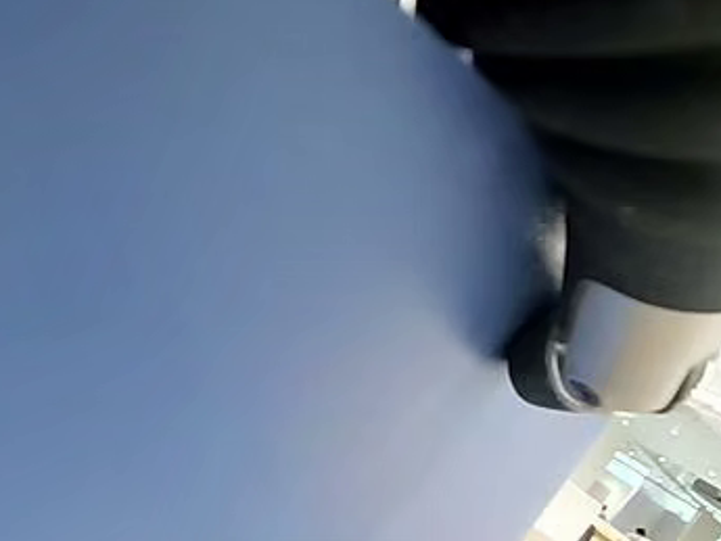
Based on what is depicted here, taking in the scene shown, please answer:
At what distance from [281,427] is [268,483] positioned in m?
0.01

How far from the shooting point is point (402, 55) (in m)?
0.09

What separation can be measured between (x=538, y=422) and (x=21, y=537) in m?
0.10

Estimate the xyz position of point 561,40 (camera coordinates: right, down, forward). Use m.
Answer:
(0.021, -0.024, 0.073)

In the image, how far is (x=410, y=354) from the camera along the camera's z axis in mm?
103

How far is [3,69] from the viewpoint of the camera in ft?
0.17

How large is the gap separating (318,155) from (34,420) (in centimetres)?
4.5

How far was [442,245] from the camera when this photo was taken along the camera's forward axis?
99mm

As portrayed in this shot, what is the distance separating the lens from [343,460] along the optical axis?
103 millimetres

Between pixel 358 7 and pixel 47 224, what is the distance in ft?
0.15

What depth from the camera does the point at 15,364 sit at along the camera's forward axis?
2.46 inches

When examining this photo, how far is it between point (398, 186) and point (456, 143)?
0.01m

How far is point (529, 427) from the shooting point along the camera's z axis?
13.4cm

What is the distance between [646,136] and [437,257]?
0.106 ft

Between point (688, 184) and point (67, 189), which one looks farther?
point (688, 184)

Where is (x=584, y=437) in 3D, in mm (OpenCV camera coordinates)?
(50, 38, 152)

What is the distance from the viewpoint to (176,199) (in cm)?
6.6

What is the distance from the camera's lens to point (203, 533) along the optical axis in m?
0.09

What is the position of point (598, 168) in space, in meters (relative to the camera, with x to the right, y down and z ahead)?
(0.029, -0.012, 0.085)

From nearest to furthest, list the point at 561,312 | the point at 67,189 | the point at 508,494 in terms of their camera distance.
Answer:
1. the point at 67,189
2. the point at 561,312
3. the point at 508,494

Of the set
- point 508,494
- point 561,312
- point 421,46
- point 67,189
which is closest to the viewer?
point 67,189

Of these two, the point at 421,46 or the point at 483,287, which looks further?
the point at 483,287

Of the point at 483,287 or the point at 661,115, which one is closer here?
the point at 661,115
